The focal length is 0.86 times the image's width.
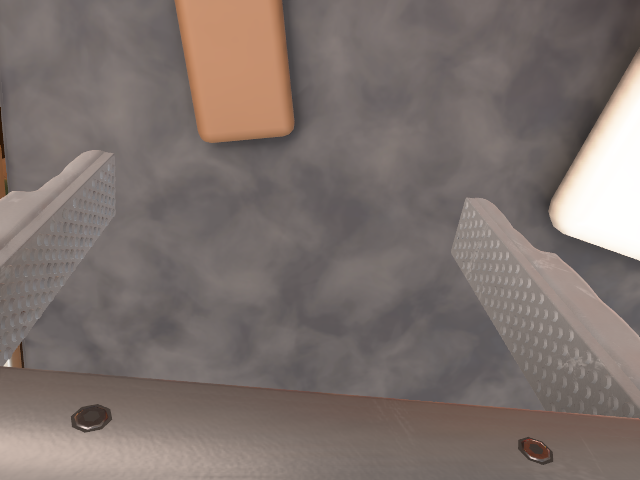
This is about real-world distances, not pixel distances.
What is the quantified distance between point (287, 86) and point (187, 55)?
0.196 feet

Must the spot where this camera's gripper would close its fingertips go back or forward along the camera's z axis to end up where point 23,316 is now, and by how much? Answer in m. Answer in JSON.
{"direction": "back", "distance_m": 0.077}

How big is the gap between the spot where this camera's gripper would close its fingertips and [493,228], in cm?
7.3

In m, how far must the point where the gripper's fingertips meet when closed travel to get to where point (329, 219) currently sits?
0.173

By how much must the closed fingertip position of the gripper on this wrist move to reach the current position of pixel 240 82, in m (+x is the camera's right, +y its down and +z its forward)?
(-0.036, -0.079, 0.115)

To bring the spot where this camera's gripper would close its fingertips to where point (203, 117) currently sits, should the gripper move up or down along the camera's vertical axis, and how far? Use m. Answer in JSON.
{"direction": "up", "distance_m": 0.060}

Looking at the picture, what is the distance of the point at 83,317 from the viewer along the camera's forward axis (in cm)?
40.3

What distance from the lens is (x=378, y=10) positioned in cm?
32.4

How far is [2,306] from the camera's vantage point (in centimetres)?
11.9

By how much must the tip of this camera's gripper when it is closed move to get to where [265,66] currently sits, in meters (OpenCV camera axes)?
(-0.021, -0.087, 0.112)

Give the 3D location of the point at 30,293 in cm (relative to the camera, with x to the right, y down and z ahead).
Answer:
(-7.1, 1.3, 13.5)

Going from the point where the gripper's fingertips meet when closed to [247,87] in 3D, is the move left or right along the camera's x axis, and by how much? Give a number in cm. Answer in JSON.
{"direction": "left", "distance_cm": 3.2}

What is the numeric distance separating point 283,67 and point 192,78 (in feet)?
0.175

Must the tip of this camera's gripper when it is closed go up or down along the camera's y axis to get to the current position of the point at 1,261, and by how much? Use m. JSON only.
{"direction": "down", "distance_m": 0.018}

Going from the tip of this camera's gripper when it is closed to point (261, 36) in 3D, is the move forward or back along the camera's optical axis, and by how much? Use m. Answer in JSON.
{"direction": "forward", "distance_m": 0.105}

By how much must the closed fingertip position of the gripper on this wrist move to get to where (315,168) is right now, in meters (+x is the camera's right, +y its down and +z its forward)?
(0.007, -0.034, 0.156)

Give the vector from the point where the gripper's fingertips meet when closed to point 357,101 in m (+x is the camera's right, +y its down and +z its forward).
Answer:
(0.034, -0.074, 0.139)

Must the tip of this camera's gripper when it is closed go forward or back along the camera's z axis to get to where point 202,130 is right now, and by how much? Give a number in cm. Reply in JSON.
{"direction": "forward", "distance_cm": 12.7}

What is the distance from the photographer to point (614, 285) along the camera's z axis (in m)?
0.414

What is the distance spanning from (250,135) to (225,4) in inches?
2.93
